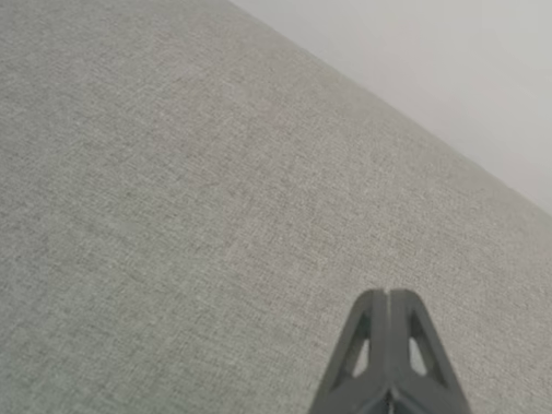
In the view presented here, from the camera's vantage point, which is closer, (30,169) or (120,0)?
(30,169)

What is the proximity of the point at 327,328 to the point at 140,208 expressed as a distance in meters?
0.086

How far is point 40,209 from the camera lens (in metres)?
0.208

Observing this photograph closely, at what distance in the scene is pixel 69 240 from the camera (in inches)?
7.96

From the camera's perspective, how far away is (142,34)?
320 millimetres

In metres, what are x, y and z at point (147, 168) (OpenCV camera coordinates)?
(-0.052, -0.016, 0.239)

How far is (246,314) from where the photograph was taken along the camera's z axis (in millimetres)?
204

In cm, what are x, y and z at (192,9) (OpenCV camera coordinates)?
(-5.3, -12.9, 37.0)

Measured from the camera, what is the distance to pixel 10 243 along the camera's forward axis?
0.638 ft

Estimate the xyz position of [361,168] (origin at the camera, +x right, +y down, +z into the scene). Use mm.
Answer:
(47, -21, 297)

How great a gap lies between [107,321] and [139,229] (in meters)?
0.041

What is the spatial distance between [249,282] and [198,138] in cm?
8.5

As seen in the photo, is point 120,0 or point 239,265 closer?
point 239,265

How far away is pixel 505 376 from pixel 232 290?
4.99 inches

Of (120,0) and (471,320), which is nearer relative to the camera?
(471,320)

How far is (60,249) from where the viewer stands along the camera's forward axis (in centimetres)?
19.8

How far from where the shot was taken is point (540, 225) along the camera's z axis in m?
0.333

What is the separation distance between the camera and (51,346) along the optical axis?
17.4 cm

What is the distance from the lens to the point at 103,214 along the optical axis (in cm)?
21.4

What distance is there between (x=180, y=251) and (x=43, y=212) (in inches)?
1.87

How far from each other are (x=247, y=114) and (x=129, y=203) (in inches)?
3.78
